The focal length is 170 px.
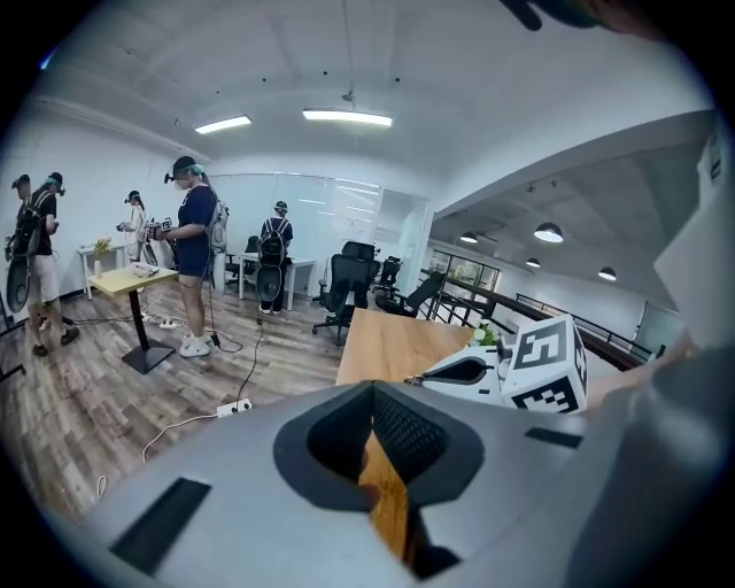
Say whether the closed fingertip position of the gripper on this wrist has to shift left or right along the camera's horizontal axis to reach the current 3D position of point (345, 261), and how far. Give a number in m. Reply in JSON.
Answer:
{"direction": "left", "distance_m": 0.218}

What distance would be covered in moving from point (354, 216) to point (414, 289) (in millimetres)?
1829

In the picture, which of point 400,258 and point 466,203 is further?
point 400,258

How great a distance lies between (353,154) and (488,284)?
562.7 centimetres

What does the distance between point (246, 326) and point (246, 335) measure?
8.61 inches

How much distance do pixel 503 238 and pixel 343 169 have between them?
4755 millimetres

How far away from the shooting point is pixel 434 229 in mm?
4555

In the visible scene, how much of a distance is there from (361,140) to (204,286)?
4.02 m

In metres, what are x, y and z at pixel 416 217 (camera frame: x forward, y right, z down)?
(3.214, 0.988, -1.532)

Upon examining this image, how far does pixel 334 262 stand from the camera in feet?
5.41

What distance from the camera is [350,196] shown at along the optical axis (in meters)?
2.98

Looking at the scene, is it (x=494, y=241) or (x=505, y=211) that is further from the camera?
(x=494, y=241)

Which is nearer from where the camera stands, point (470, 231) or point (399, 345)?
point (399, 345)

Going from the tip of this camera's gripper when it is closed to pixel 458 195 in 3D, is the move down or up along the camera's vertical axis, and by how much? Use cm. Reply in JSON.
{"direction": "up", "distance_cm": 154.5}

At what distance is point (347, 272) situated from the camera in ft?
5.68

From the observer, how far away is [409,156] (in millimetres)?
2662

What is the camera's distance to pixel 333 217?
3.06 m

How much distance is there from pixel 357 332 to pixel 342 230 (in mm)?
2789

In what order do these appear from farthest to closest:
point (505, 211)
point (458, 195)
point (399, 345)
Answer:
1. point (505, 211)
2. point (458, 195)
3. point (399, 345)

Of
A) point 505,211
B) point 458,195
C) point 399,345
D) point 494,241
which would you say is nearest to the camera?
point 399,345

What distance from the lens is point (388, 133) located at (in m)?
2.46

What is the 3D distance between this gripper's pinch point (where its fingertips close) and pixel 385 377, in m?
0.41

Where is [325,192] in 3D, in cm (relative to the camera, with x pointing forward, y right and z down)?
(296.0, -77.7, -193.6)

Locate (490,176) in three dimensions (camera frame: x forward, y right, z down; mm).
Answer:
(1467, 1389, -1324)

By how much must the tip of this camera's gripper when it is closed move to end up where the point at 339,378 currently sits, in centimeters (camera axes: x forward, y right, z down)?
(32.0, -8.0, 17.0)

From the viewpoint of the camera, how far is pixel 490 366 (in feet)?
0.57

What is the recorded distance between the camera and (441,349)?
0.67m
